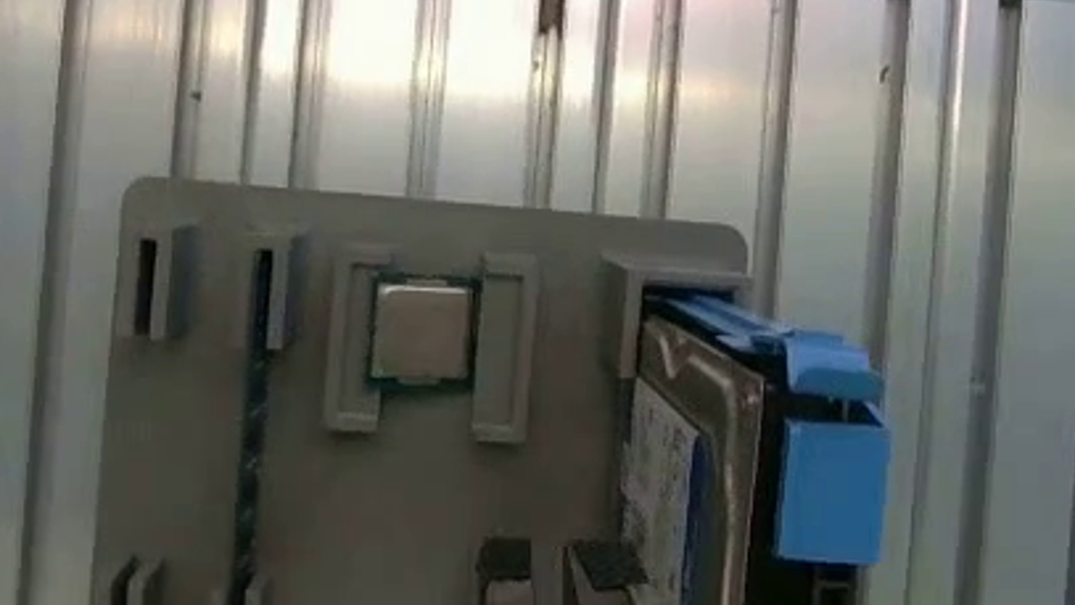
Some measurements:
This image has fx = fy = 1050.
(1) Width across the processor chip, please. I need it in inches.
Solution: The processor chip: about 1.2 in.
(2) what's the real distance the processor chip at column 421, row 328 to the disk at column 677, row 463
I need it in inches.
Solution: It's about 4.2 in.
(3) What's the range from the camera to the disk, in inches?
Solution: Looks like 10.1 in.
